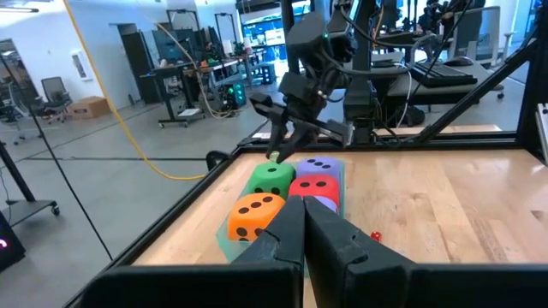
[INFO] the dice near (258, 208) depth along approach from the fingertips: 27.3 centimeters
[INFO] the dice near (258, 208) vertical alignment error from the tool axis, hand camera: down by 16.1 centimeters
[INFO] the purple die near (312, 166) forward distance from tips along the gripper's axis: 39.4 centimeters
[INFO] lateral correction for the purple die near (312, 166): right
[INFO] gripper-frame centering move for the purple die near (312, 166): right by 5.8 centimeters and down by 14.1 centimeters
